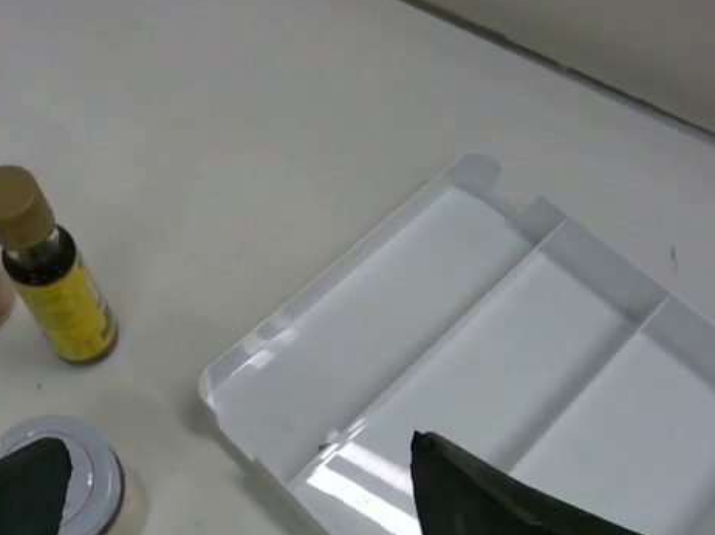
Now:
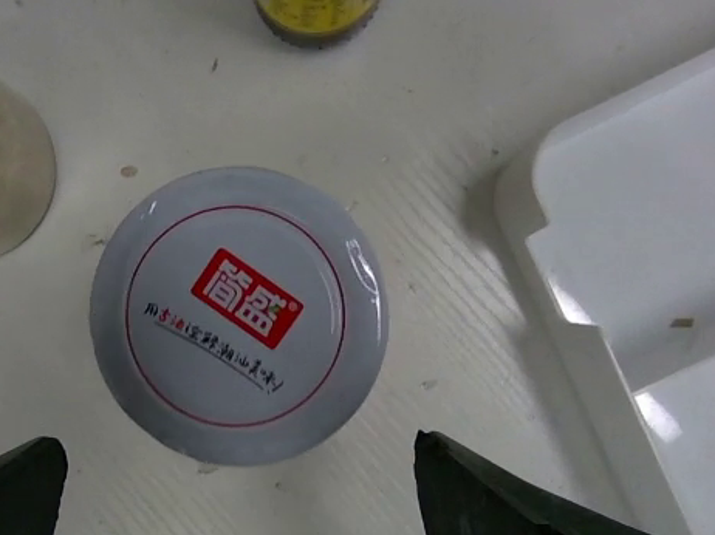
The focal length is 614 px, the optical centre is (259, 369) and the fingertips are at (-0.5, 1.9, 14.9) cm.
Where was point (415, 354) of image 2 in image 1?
[186, 506]
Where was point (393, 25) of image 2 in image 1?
[129, 345]
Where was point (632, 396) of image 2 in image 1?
[293, 492]
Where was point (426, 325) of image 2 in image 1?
[188, 490]
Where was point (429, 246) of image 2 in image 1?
[178, 445]
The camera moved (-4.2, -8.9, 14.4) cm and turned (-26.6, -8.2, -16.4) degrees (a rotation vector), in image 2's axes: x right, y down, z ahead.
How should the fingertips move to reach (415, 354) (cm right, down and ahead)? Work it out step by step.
Match in image 1: (186, 506)
Lens distortion: small
Corrected for the turn = (186, 506) rotated by (26.6, 8.2, 16.4) degrees = (280, 205)
Disparity in y = 205 - 354 = -149 px
Pixels from centre = 205 - 369 = -164 px
Depth = (focal length · move down - pixels from centre · move ahead) / disparity = (614 · (-8.9) - (-164) · 14.4) / (-149) = (-5464.6 - (-2361.6)) / (-149) = -3103 / (-149) = 20.8 cm
Right of the camera = (x - centre x) · depth / focal length = (415 - 259) · 20.8 / 614 = 5.3 cm
Down from the camera = (y - centre y) · depth / focal length = (354 - 369) · 20.8 / 614 = -0.5 cm
Offset = (right, down, depth) - fingertips = (5.3, -0.5, 20.8) - (-0.5, 1.9, 14.9) = (5.8, -2.4, 5.9) cm
Between the fingers? no
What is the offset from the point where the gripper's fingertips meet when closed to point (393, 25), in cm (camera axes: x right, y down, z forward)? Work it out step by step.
Match in image 1: (129, 345)
Lens distortion: small
Corrected for the turn = (129, 345) rotated by (26.6, 8.2, 16.4) degrees = (265, 9)
Disparity in x = 265 - 393 = -128 px
Pixels from centre = 265 - 259 = 6 px
Depth = (focal length · move right - pixels from centre · move ahead) / disparity = (614 · (-4.2) - 6 · 14.4) / (-128) = (-2578.8 - 86.4) / (-128) = -2665.2 / (-128) = 20.8 cm
Right of the camera ≈ 4.6 cm
Down from the camera ≈ -11.8 cm
Offset = (right, down, depth) - fingertips = (4.6, -11.8, 20.8) - (-0.5, 1.9, 14.9) = (5.1, -13.7, 5.9) cm
Between the fingers? no
